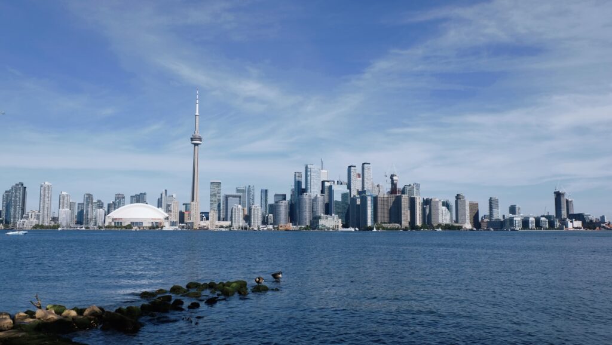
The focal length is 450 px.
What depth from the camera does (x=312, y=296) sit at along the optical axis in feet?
166

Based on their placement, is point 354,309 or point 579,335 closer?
point 579,335

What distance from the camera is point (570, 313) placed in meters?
41.2

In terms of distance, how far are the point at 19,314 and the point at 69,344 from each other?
995cm

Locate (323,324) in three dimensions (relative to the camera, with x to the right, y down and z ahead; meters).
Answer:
(1.44, 12.47, 37.19)

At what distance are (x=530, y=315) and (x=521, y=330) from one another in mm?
6002

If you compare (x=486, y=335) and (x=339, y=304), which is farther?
(x=339, y=304)

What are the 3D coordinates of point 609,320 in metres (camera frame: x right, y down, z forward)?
(25.48, 12.43, 38.09)

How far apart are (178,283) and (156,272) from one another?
610 inches

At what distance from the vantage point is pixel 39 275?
6812 centimetres

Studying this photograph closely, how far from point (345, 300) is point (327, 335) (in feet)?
45.0

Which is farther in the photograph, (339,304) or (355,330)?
(339,304)

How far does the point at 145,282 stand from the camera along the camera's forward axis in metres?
62.0

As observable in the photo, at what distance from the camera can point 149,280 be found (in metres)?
64.7

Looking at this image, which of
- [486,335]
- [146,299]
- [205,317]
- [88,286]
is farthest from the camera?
[88,286]

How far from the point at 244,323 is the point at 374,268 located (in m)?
44.7

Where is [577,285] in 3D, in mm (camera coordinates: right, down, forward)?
(34446, 14324, 57625)

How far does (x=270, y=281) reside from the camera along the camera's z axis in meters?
61.7

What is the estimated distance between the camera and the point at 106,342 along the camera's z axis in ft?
105

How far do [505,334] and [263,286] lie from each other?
2852 centimetres

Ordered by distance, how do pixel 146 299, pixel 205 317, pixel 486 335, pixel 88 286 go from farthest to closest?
pixel 88 286 → pixel 146 299 → pixel 205 317 → pixel 486 335

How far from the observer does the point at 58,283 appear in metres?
60.2

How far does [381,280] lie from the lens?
6341cm
